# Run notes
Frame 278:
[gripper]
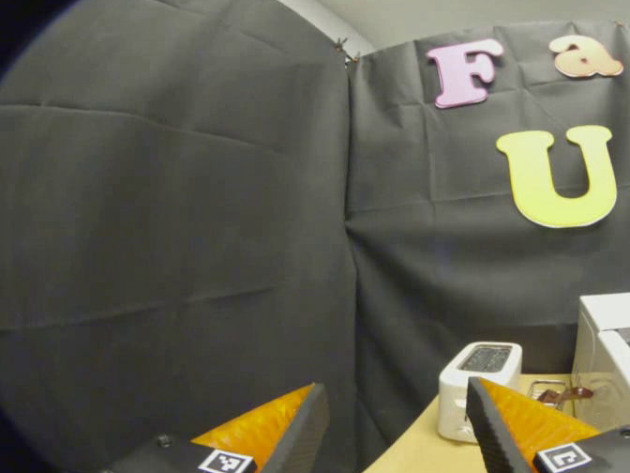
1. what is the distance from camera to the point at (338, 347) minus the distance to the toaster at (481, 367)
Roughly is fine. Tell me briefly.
Around 409 millimetres deeper.
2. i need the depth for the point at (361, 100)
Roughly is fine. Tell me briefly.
I'd say 1090 millimetres.
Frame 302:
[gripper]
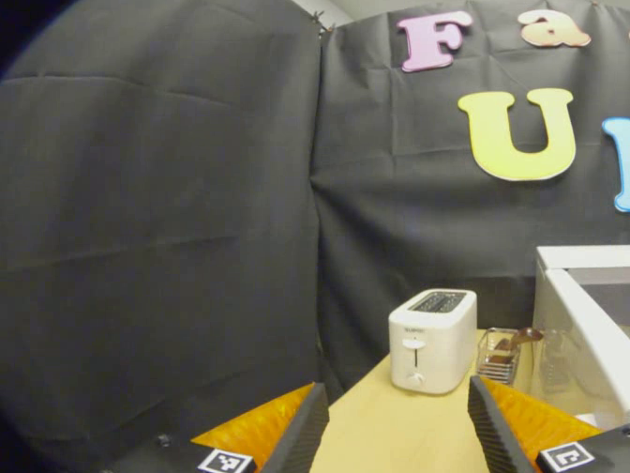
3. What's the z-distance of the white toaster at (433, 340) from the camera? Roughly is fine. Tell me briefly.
Somewhere near 435 millimetres.
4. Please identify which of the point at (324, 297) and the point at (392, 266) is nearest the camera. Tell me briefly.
The point at (392, 266), by the look of it.
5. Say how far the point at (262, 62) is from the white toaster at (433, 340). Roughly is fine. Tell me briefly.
It's about 1045 millimetres.
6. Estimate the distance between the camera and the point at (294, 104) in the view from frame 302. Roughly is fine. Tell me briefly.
Approximately 963 millimetres.
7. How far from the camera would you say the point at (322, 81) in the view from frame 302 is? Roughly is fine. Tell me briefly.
It's roughly 1054 millimetres from the lens.
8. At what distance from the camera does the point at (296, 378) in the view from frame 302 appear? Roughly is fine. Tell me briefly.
Roughly 837 millimetres from the viewpoint.
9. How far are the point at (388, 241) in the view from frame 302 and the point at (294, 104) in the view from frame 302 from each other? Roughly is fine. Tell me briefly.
Around 628 millimetres.
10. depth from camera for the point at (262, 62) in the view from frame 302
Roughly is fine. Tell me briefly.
About 862 millimetres from the camera.
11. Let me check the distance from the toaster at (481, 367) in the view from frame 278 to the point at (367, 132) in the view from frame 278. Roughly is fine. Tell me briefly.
I get 924 millimetres.
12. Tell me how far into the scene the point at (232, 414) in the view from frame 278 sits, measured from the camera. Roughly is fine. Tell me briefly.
Somewhere near 583 millimetres.
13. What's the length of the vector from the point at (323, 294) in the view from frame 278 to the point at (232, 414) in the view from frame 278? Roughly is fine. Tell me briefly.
458 millimetres or so.
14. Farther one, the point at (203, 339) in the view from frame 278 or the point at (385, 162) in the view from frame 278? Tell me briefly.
The point at (385, 162) in the view from frame 278.
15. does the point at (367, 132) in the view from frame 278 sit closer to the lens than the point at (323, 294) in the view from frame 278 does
No.
